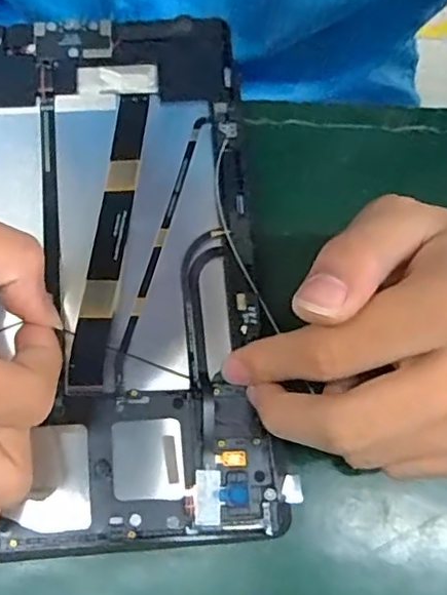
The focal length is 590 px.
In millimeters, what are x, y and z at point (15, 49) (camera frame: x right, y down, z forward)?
(-99, -117, 284)

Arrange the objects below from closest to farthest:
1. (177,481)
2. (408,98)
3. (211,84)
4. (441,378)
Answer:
(441,378)
(177,481)
(211,84)
(408,98)

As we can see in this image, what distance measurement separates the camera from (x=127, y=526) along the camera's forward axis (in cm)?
22.7

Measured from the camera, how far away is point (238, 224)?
271 millimetres

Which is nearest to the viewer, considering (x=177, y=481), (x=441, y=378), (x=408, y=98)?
(x=441, y=378)

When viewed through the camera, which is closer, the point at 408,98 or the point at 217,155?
the point at 217,155

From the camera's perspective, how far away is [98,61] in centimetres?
28.8

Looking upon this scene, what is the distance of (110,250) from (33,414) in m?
0.092

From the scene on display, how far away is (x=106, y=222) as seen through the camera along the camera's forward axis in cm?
26.4

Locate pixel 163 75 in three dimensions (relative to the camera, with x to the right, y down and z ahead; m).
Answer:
(-0.029, -0.105, 0.291)

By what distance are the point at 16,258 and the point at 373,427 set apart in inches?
5.30

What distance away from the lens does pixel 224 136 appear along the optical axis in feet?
0.936

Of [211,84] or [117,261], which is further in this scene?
[211,84]

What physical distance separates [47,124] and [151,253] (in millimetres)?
80

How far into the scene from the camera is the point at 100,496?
230mm

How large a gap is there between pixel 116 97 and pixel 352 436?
190 millimetres

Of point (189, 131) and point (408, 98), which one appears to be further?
point (408, 98)

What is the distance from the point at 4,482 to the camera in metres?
0.187

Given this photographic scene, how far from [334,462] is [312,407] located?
0.078m

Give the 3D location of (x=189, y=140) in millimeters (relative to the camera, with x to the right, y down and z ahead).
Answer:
(-17, -73, 284)

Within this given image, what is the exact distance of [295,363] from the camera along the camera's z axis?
0.215 metres

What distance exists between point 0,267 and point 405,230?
0.464 ft

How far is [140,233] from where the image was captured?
266 mm
